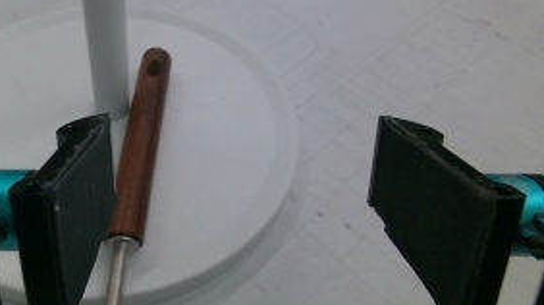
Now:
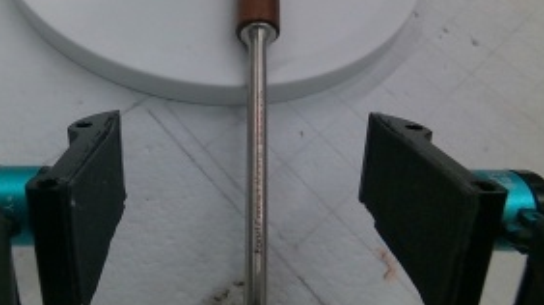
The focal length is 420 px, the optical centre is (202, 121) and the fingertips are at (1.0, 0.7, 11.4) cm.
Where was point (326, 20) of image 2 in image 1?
[199, 217]
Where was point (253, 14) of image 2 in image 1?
[117, 227]
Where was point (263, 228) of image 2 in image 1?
out of view
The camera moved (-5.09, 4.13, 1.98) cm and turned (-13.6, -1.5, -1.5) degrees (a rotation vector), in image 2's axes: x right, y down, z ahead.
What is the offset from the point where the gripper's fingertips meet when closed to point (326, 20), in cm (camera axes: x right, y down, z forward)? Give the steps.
Same point in image 1: (199, 217)
Lens distortion: small
Without the rotation = (199, 217) rotated by (13.6, 1.5, 1.5) degrees = (209, 116)
Parallax in x = 209 - 326 = -117 px
Pixels from centre = 209 - 202 = 7 px
Depth = (focal length * move right - pixels from centre * move ahead) / parallax = (420 * (-5.09) - 7 * 1.98) / (-117) = (-2137.8 - 13.86) / (-117) = -2151.66 / (-117) = 18.4 cm
Right of the camera = (x - centre x) * depth / focal length = (326 - 202) * 18.4 / 420 = 5.4 cm
Down from the camera = (y - centre y) * depth / focal length = (20 - 121) * 18.4 / 420 = -4.4 cm
Offset = (right, down, depth) - fingertips = (5.4, -4.4, 18.4) - (1.0, 0.7, 11.4) = (4.4, -5.1, 7.0) cm
Would closing now pinch that exact spot? no
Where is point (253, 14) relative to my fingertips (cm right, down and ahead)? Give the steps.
Same point in image 1: (117, 227)
Lens distortion: small
Without the rotation = (117, 227) rotated by (13.6, 1.5, 1.5) degrees = (129, 123)
Parallax in x = 129 - 253 = -124 px
Pixels from centre = 129 - 202 = -73 px
Depth = (focal length * move right - pixels from centre * move ahead) / parallax = (420 * (-5.09) - (-73) * 1.98) / (-124) = (-2137.8 - (-144.54)) / (-124) = -1993.26 / (-124) = 16.1 cm
Right of the camera = (x - centre x) * depth / focal length = (253 - 202) * 16.1 / 420 = 2.0 cm
Down from the camera = (y - centre y) * depth / focal length = (14 - 121) * 16.1 / 420 = -4.1 cm
Offset = (right, down, depth) - fingertips = (2.0, -4.1, 16.1) - (1.0, 0.7, 11.4) = (1.0, -4.8, 4.7) cm
Would closing now pinch that exact spot? no
